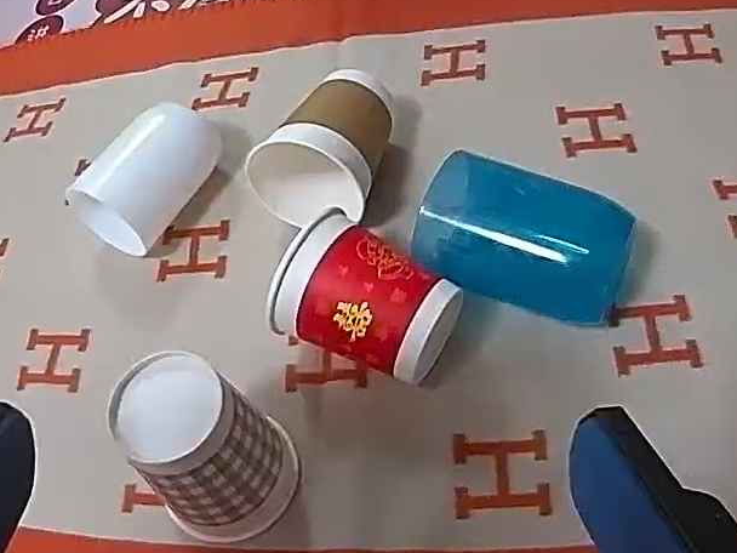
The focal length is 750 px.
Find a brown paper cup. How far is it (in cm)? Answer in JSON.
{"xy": [319, 164], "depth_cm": 42.5}
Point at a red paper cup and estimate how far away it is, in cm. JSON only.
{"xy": [346, 290], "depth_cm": 35.7}
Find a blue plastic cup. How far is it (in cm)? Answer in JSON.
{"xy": [514, 235], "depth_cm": 36.0}
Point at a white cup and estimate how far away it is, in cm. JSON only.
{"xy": [137, 186], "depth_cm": 45.8}
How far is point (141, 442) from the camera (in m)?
0.304
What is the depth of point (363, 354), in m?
0.361
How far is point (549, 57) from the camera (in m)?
0.513
